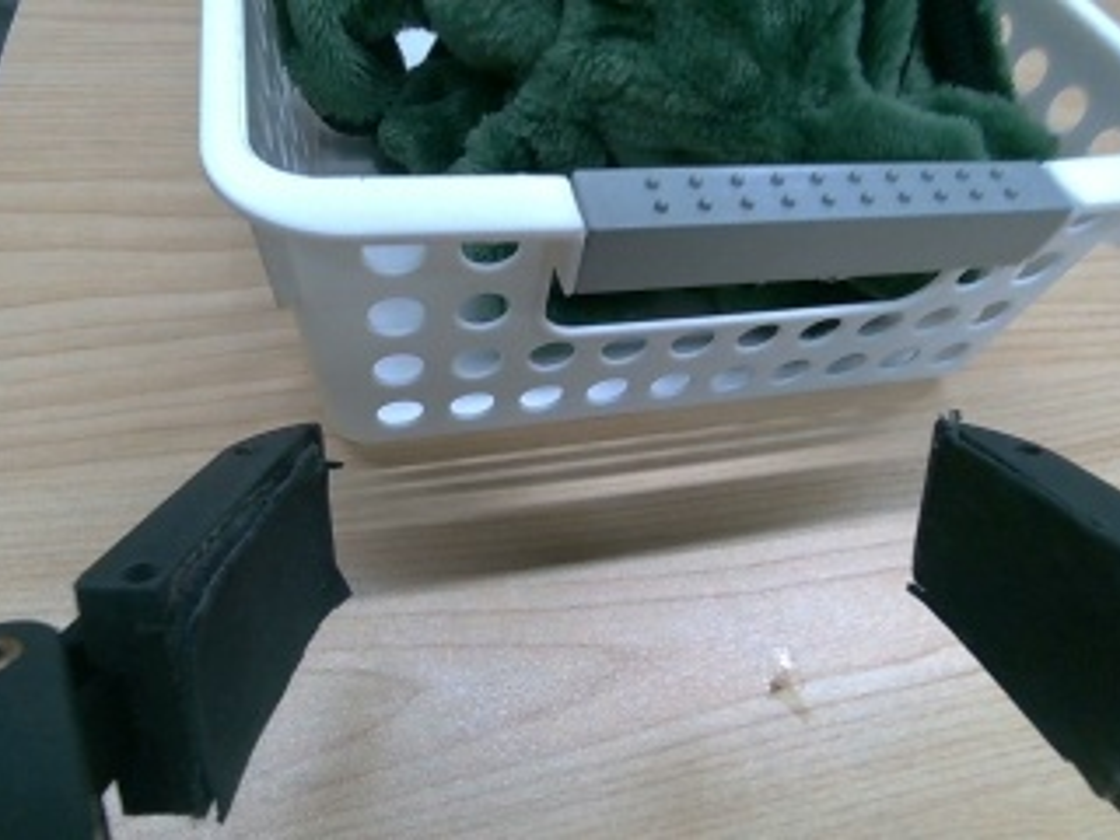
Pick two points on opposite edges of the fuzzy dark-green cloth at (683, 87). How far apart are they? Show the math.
True span ≈ 15.2 cm
Edges: (299, 87), (1009, 87)
Apparent span = 1009 - 299 = 710 px
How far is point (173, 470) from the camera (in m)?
0.154
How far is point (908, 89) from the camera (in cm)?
15.7
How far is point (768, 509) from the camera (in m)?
0.167
